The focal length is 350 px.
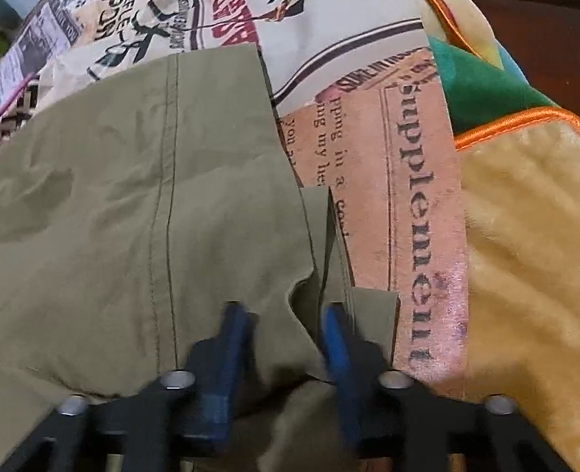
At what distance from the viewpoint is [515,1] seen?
1090 mm

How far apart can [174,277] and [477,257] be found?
127mm

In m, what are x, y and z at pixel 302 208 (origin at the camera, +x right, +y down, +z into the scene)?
(0.006, -0.012, 0.153)

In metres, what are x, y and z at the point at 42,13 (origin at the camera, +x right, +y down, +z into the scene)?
(-0.467, -0.420, 0.434)

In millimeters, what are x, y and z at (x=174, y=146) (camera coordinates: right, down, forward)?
(-67, -52, 191)

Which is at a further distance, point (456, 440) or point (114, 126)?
point (114, 126)

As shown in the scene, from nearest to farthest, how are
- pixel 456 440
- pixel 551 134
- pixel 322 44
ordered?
pixel 456 440, pixel 551 134, pixel 322 44

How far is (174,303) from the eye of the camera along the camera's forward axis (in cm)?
13.6

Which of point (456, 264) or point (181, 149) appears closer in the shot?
point (456, 264)

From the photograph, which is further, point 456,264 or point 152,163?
point 152,163

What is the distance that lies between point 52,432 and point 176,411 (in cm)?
3.1

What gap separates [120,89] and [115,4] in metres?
0.31

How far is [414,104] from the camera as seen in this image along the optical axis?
0.17 meters

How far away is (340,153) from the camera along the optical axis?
0.18 metres

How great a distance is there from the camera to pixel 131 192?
0.592 ft

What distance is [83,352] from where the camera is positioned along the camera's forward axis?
0.420 feet

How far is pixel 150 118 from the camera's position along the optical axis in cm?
20.7

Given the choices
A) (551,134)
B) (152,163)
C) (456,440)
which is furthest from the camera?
(152,163)

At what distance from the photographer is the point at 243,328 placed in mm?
106

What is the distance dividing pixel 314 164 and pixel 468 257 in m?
0.09

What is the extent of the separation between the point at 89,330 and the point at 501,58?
0.950 feet

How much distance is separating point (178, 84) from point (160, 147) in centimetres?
5.9

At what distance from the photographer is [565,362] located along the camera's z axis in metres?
0.11
